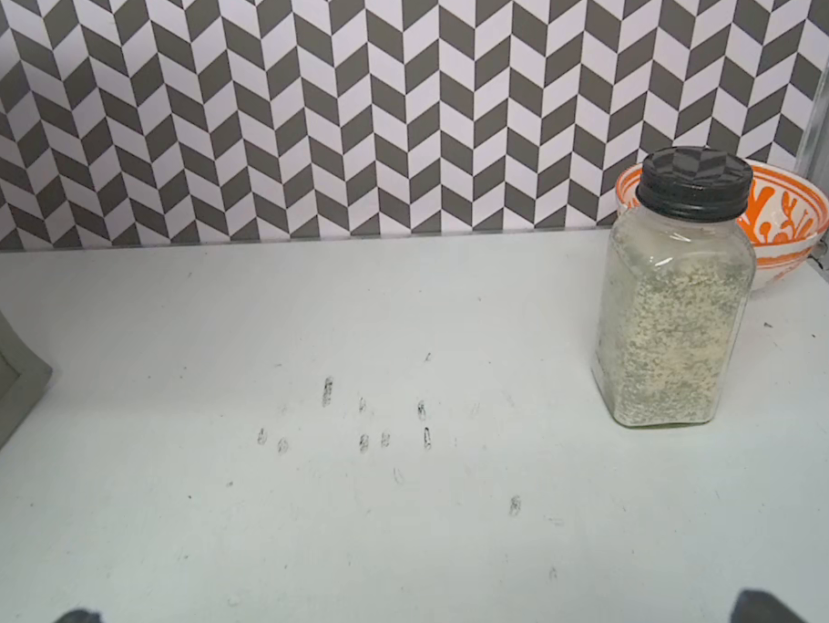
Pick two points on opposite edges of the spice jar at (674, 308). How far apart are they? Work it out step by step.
True span ≈ 12.4 cm
Opposite edges: (656, 426), (699, 147)
Span in pixels = √((699 − 656)² + (426 − 147)²) = 282 px
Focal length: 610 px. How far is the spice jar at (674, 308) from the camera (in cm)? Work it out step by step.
Depth = focal length × true span / span in pixels = 610 × 12.4 / 282 = 26.8 cm
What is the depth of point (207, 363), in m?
0.366
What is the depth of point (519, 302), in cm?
41.1
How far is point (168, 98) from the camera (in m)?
0.460
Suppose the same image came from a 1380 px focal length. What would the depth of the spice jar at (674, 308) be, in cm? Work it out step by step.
Depth = focal length × true span / span in pixels = 1380 × 12.4 / 282 = 60.7 cm
